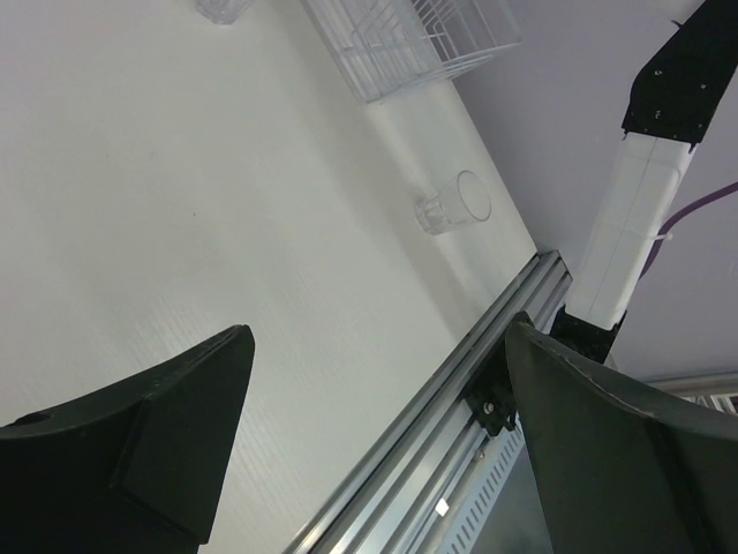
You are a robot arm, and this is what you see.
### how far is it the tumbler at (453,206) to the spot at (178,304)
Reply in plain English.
As the crow flies, the tumbler at (453,206) to the spot at (178,304) is 31.8 cm.

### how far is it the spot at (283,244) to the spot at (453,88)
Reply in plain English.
As the crow flies, the spot at (283,244) to the spot at (453,88) is 46.6 cm.

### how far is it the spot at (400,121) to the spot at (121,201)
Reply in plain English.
As the crow flies, the spot at (400,121) to the spot at (121,201) is 37.6 cm.

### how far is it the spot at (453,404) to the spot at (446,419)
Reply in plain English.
As the crow flies, the spot at (453,404) to the spot at (446,419) is 2.1 cm.

